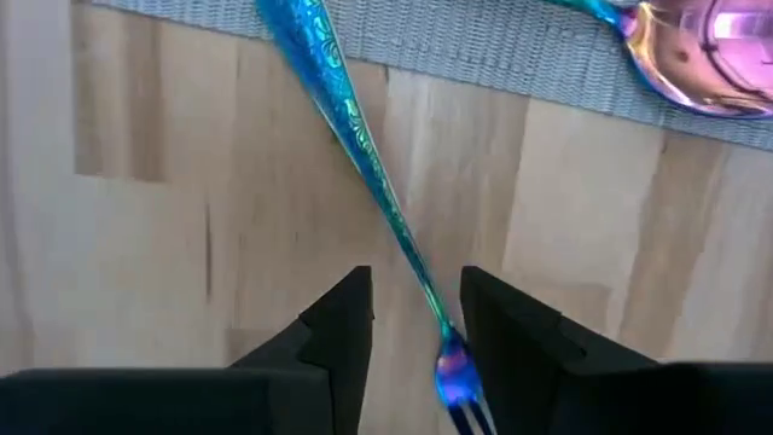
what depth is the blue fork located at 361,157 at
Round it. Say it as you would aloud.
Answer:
five inches
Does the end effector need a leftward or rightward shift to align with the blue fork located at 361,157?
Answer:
left
